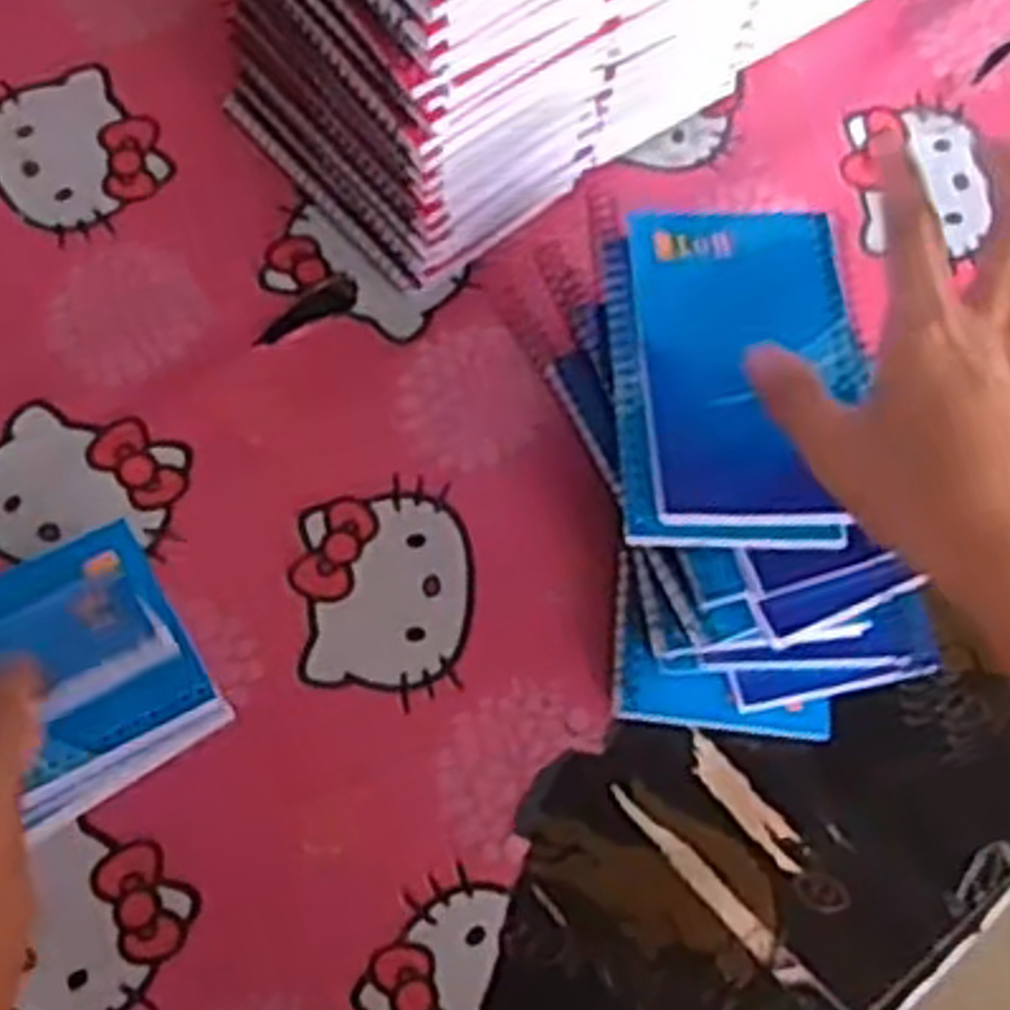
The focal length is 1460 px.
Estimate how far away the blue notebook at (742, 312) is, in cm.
55.1
